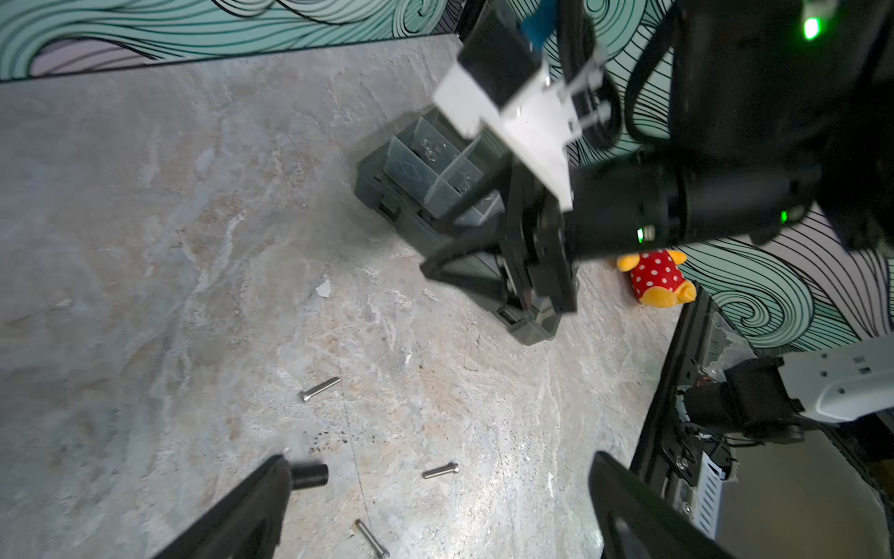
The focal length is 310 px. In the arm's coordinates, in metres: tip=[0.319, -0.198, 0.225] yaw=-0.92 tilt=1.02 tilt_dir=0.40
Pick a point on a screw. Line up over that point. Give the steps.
Screw: pixel (333, 381)
Where the gripper would land: (347, 467)
Offset right in the image ~ -0.021 m
Offset up in the image ~ 0.066 m
Image right, in the arm's axes = (cos(yaw), sin(yaw)) = (cos(-0.92), sin(-0.92)) = (0.606, -0.796)
Image up, in the arm's axes = (-sin(yaw), cos(yaw)) = (0.796, 0.606)
Move = offset right * image right + offset up * image up = -0.021 * (0.606, -0.796) + 0.066 * (0.796, 0.606) = (0.040, 0.057) m
Target = tip + move = (0.319, -0.198) + (0.040, 0.057) = (0.359, -0.141) m
Distance to move = sqrt(0.040**2 + 0.057**2) = 0.070 m
Lined up already (within 0.02 m)? 0.070 >= 0.02, so no
